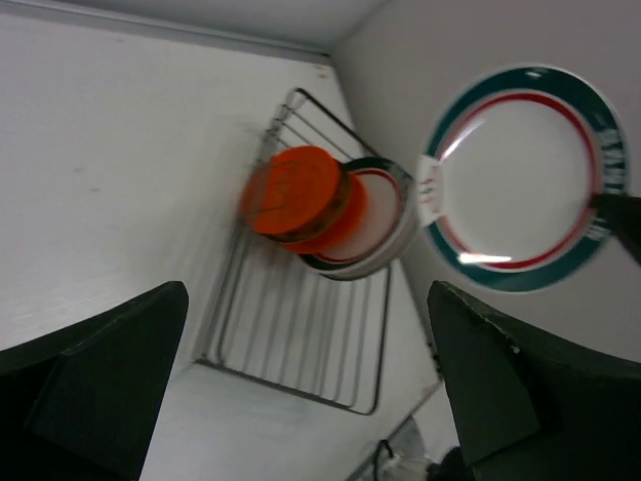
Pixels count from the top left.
farther from camera (the spot at pixel 518,382 vs the held plate @ 523,178):
the held plate @ 523,178
viewer distance to the rack @ 297,332:
58.1cm
the orange plates @ 297,194 distance to camera:
53.7cm
